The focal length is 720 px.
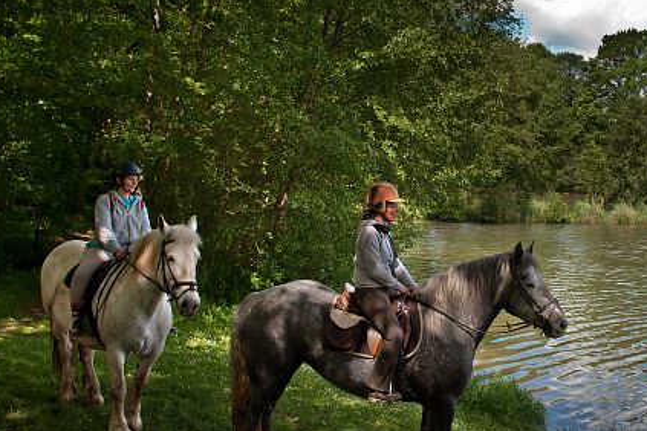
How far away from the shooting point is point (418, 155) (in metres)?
23.7

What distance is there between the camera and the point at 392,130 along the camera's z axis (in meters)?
23.6

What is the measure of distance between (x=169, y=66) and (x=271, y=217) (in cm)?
455

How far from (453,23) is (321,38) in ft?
30.6

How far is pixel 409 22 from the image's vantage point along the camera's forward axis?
75.1ft

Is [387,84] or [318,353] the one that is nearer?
[318,353]

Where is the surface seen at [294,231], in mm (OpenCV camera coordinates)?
(-718, 440, 19439)

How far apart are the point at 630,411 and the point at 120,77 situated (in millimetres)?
14207

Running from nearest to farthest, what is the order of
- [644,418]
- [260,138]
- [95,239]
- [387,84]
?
1. [95,239]
2. [644,418]
3. [260,138]
4. [387,84]

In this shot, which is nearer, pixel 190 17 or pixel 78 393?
pixel 78 393

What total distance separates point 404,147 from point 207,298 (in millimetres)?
8278

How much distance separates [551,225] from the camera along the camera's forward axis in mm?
67760

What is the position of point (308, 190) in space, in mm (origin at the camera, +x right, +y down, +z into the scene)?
(-344, -639, 18992)

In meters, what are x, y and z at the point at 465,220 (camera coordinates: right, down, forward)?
(13.82, 0.51, 68.85)

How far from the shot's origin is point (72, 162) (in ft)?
69.0

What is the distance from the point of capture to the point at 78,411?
31.8ft

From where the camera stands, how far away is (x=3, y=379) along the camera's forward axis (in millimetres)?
10864

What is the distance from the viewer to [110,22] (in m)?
18.8

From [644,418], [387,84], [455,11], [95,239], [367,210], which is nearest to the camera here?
[367,210]

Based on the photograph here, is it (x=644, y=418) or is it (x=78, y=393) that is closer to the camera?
(x=78, y=393)

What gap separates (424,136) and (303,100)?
5.15 meters

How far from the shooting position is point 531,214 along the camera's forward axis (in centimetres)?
6960

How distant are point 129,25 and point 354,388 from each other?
13546 millimetres
